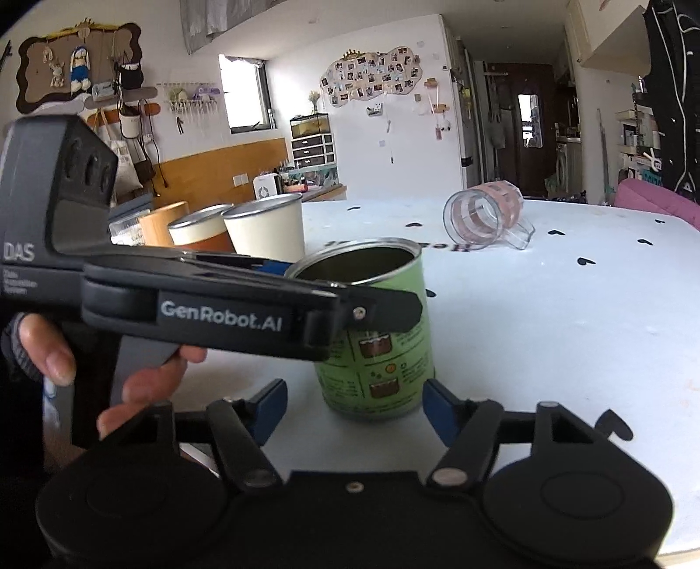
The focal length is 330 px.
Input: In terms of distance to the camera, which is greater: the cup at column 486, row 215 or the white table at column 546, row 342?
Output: It would be the cup.
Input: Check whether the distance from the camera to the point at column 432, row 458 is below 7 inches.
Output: Yes
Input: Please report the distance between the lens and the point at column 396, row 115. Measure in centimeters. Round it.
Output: Maybe 226 centimeters.
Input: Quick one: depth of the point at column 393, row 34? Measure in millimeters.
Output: Its depth is about 1894 millimeters.
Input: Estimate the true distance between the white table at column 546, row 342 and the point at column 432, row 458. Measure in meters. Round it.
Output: Somewhere around 0.12 meters.
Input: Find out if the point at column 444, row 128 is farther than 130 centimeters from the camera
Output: Yes
